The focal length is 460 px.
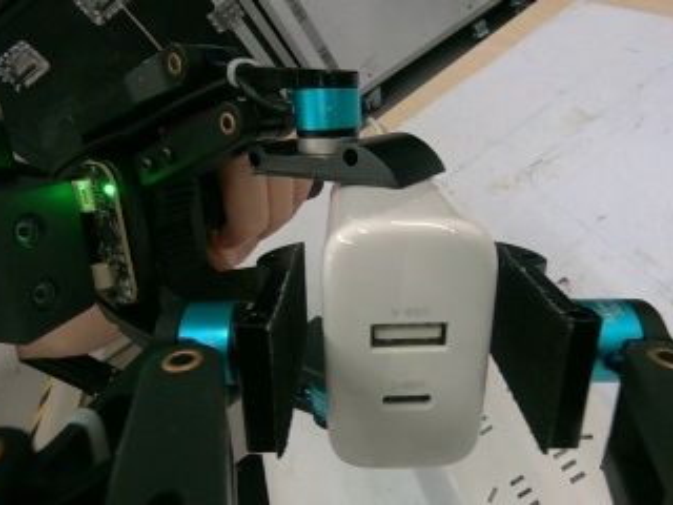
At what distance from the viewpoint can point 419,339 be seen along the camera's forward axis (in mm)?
94

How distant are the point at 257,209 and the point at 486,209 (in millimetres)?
262

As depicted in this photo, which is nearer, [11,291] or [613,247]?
[11,291]

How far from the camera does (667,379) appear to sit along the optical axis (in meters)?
0.062

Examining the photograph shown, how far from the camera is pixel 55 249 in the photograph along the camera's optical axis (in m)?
0.142

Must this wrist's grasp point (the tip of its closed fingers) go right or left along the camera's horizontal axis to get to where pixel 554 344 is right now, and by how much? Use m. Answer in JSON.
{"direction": "right", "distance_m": 0.024}

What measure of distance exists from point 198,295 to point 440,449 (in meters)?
0.089

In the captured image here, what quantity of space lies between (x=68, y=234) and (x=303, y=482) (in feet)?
0.824

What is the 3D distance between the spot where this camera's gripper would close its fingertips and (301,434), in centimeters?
27.3

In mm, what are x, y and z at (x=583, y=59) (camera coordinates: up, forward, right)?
(190, 442, 244)

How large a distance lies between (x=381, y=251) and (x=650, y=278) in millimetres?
265

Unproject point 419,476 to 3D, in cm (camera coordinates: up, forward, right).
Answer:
(-13.8, 28.0, 5.1)

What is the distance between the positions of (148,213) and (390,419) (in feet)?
0.331

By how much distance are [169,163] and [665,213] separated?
1.037 ft

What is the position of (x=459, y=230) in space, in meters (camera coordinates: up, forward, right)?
(0.004, 0.089, 0.024)

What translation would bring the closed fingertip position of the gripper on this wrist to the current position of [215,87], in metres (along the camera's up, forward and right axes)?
(0.050, 0.009, -0.044)

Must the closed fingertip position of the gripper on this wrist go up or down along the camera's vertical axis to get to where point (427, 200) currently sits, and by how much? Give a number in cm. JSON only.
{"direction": "up", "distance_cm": 1.7}

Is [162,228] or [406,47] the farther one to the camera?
[406,47]

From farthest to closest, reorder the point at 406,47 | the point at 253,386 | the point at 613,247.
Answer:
1. the point at 406,47
2. the point at 613,247
3. the point at 253,386

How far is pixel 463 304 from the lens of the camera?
0.093 m

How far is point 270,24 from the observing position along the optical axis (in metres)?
1.572

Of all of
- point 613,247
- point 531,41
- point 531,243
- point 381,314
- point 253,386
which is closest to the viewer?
point 253,386

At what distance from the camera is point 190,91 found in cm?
12.4

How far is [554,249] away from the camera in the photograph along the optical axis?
1.076ft

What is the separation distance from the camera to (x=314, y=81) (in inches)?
4.23

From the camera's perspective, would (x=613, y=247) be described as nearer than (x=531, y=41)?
Yes

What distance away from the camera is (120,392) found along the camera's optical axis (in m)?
0.064
